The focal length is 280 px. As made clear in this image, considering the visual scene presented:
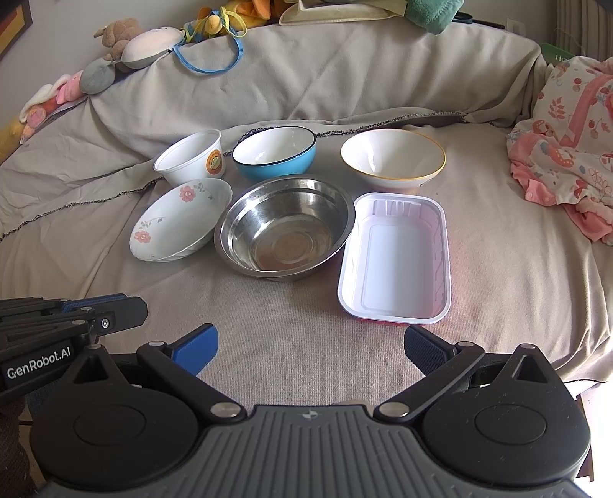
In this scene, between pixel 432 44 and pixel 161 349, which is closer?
pixel 161 349

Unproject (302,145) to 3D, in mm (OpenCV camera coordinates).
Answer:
(-13, -194, 464)

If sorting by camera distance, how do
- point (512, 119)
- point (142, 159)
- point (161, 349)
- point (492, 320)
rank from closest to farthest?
1. point (161, 349)
2. point (492, 320)
3. point (512, 119)
4. point (142, 159)

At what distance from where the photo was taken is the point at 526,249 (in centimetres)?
31.5

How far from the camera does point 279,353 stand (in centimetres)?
29.1

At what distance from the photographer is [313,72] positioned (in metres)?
0.555

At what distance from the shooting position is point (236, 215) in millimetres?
373

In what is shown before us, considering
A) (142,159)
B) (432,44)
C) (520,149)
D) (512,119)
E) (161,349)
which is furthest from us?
(142,159)

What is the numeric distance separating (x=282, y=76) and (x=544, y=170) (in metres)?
0.584

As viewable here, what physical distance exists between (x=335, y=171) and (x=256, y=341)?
0.315 meters

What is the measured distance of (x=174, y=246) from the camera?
42.0cm

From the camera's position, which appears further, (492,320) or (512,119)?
(512,119)

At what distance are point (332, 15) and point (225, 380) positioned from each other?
691 mm

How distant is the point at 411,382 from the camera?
0.252m

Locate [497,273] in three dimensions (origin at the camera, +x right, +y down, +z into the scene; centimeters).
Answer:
(23.5, 1.8, 30.4)

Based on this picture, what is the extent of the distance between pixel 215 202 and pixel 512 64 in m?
0.799

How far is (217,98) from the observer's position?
591 mm

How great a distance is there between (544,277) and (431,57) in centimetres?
54.6

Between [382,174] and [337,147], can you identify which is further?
[337,147]

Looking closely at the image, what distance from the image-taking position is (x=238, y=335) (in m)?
0.311

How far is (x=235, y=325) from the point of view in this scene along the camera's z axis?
32.0 centimetres

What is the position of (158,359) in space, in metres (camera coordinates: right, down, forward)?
(-0.046, 0.030, 0.074)

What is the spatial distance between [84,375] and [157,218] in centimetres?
45.9
